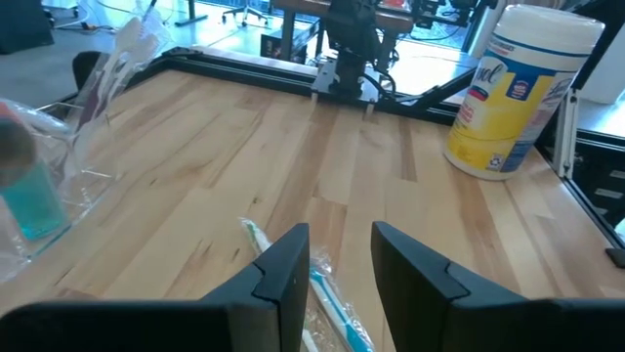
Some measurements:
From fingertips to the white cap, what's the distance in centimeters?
~37.9cm
